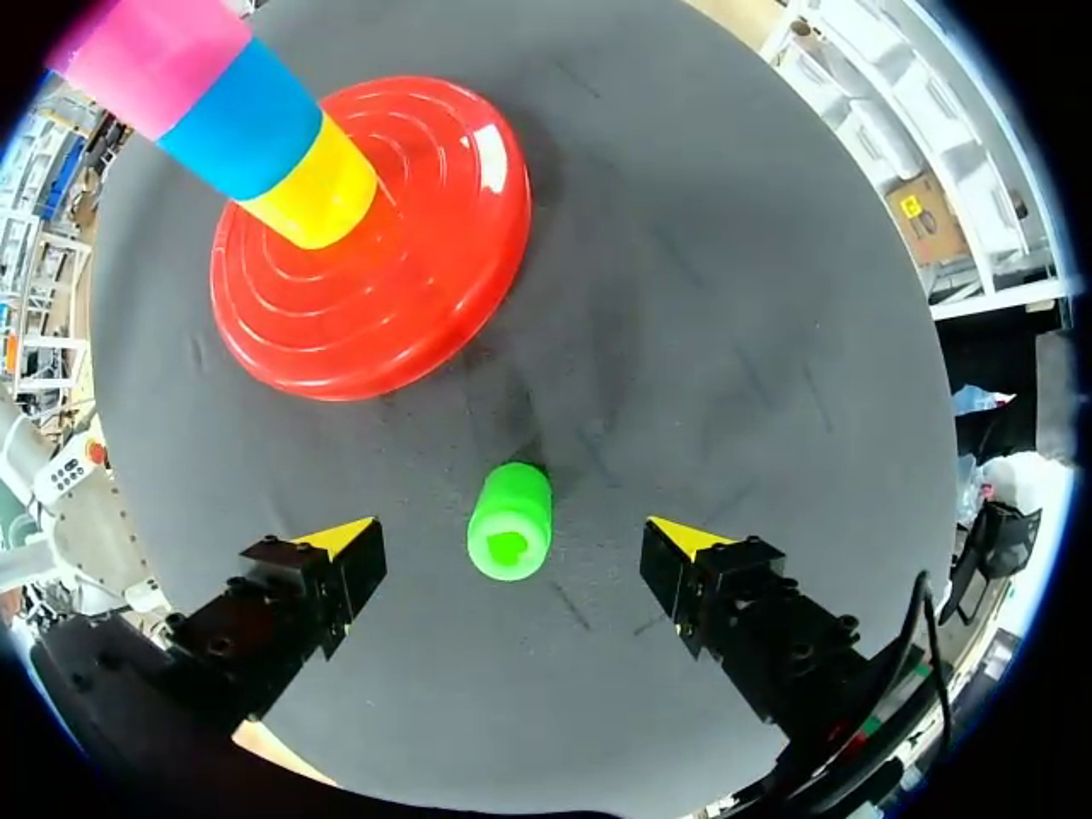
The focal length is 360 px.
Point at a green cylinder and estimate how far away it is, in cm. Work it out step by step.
Location: (509, 529)
Opposite edges: (470, 520), (550, 523)
Apparent size = √((550 − 470)² + (523 − 520)²) = 80 px
Real size ≈ 2.3 cm
Distance = focal length × real size / apparent size = 360 × 2.3 / 80 = 10.3 cm
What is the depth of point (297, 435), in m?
0.149
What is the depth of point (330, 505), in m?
0.149
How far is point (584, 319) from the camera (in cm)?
14.2
